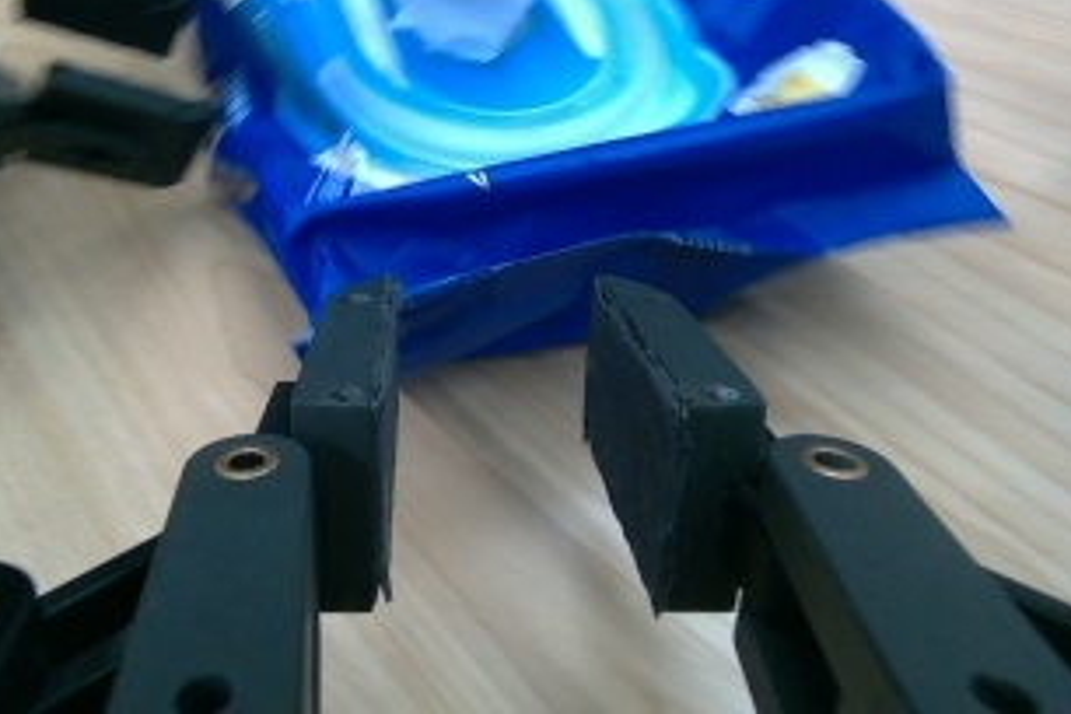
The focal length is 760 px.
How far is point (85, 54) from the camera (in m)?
0.25
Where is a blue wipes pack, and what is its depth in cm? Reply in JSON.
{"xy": [540, 110], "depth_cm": 15.9}
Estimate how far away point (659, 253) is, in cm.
12.0
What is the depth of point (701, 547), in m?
0.07
